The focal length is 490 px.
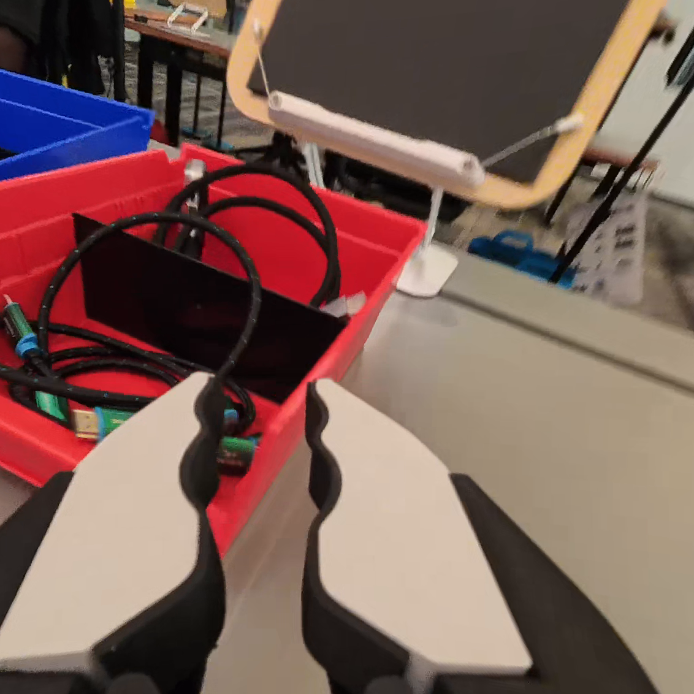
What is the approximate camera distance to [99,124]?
49.5 cm

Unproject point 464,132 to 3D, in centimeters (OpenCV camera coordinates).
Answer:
(9.2, -17.6, 48.1)

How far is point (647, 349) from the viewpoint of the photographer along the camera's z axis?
611mm

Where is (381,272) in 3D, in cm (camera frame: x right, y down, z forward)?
(2.1, -5.3, 40.9)

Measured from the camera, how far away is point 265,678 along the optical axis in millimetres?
180

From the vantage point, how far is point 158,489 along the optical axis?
0.081 meters

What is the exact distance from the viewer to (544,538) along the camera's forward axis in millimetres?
304

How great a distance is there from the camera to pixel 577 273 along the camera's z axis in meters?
2.413

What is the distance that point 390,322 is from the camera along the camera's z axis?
0.490m

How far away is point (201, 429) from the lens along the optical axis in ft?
0.320

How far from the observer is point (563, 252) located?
253.9 cm
